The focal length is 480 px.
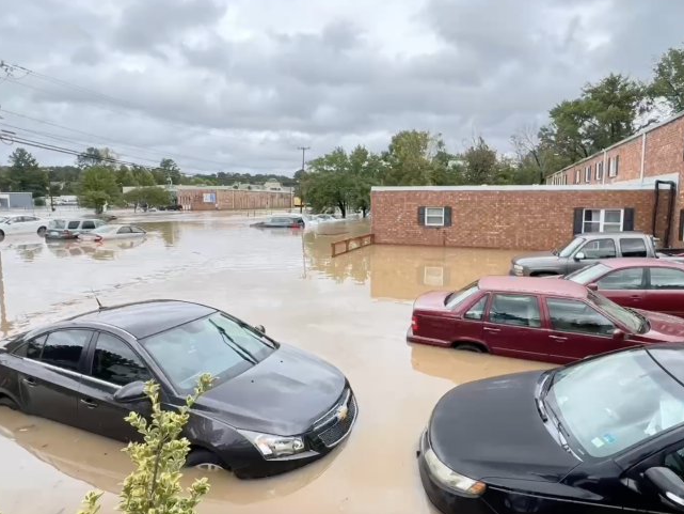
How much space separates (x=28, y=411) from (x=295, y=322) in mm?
5075

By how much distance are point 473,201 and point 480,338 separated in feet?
52.1

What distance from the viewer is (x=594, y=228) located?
20.3m

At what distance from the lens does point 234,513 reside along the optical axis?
3930 mm

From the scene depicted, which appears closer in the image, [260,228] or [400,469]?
[400,469]

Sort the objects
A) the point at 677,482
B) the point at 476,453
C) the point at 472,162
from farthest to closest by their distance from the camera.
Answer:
1. the point at 472,162
2. the point at 476,453
3. the point at 677,482

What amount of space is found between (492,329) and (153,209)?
81.4m

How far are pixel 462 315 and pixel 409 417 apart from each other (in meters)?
2.17

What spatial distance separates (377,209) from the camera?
23.9 metres

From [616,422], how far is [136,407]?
399cm

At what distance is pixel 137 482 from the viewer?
1.95 meters

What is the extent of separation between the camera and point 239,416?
13.9ft

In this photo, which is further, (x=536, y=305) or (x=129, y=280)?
(x=129, y=280)

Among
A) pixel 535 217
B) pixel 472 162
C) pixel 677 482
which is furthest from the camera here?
pixel 472 162

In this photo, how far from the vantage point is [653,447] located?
269cm

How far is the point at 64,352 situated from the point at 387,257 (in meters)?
15.6

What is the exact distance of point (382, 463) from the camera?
4515 millimetres

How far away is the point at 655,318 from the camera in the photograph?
6793 millimetres

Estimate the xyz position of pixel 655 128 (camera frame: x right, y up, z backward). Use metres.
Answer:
(13.66, 5.57, -20.23)

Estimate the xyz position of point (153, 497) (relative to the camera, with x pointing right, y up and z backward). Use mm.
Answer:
(-740, -948, -1949)

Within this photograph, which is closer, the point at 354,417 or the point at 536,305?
the point at 354,417

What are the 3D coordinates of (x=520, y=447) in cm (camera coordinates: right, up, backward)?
(120, -128, -317)

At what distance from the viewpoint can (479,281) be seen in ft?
24.7
